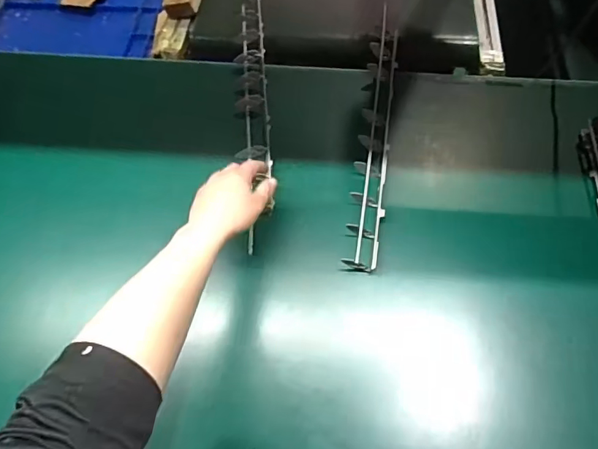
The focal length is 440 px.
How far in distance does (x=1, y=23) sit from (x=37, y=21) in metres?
0.06

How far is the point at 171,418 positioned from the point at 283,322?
0.499 ft

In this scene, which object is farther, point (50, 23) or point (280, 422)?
point (50, 23)

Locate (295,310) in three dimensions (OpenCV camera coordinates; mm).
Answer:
(0, 107, 586)

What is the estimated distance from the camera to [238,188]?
0.49 m

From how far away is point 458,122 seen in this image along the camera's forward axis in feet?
2.13

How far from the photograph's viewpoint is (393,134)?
649 millimetres

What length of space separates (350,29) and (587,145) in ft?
1.45

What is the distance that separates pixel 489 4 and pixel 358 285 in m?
0.58

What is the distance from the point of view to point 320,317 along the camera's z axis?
1.906ft

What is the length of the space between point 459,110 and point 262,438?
521 millimetres

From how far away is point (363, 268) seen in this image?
22.26 inches

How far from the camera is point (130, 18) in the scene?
2.871ft

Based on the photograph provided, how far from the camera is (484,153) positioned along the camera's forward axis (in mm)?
629

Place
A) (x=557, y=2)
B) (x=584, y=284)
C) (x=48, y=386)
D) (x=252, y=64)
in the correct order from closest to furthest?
(x=48, y=386)
(x=584, y=284)
(x=252, y=64)
(x=557, y=2)

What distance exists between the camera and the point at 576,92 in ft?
2.13

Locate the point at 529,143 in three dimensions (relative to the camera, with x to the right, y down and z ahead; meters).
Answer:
(0.357, -0.123, 0.628)

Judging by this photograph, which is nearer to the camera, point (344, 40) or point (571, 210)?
point (571, 210)

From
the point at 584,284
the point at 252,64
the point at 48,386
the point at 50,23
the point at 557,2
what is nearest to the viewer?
the point at 48,386

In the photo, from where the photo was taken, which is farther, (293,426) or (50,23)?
(50,23)

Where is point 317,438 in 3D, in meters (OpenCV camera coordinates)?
(0.026, 0.237, 0.532)

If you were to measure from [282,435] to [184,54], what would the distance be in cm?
60.6

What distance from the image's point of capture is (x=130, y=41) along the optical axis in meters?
0.85
